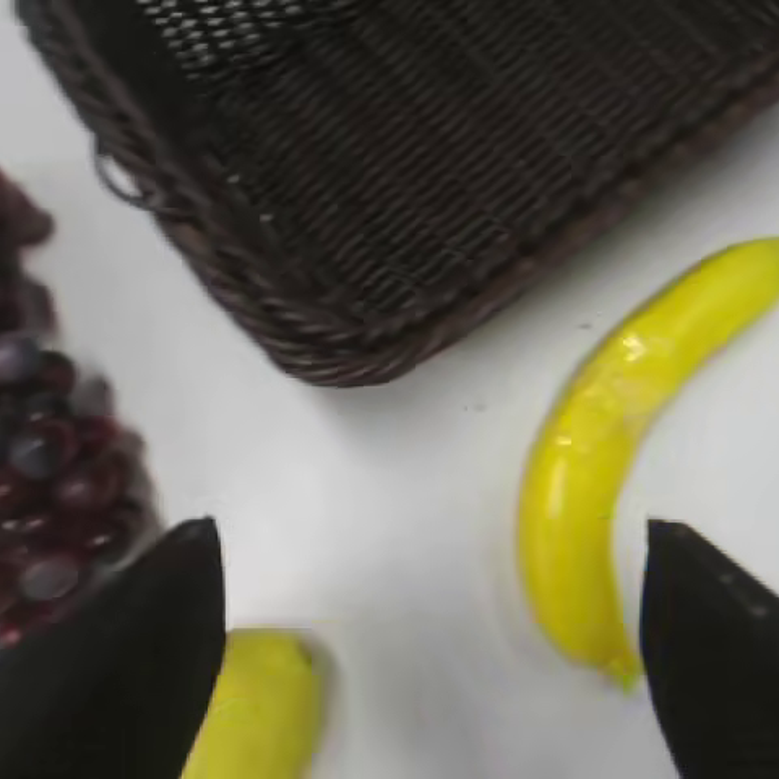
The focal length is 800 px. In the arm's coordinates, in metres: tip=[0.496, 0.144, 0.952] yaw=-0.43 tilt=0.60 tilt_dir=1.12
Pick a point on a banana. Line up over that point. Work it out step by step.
Banana: at (619, 440)
Spot straight below the gripper: (415, 570)
Gap right in the picture: about 0.078 m
Gap up in the picture: about 0.048 m
Picture right, in the arm's axes = (cos(yaw), sin(yaw)) = (cos(-0.43), sin(-0.43)) = (0.909, -0.417)
Picture up, in the arm's axes = (-sin(yaw), cos(yaw)) = (0.417, 0.909)
Move = gap right * picture right + gap up * picture up = 0.078 * (0.909, -0.417) + 0.048 * (0.417, 0.909) = (0.091, 0.011) m
Target = tip + move = (0.496, 0.144) + (0.091, 0.011) = (0.587, 0.155) m
Distance to move = sqrt(0.091^2 + 0.011^2) = 0.092 m
Lined up already (within 0.02 m)? 0.092 >= 0.02, so no
